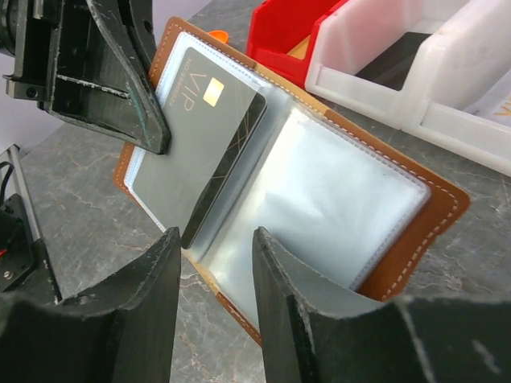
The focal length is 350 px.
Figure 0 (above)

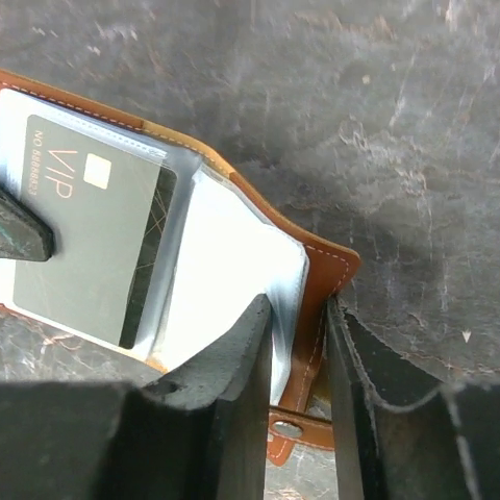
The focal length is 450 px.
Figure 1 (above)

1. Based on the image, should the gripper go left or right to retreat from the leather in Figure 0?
left
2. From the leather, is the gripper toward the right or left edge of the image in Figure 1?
left
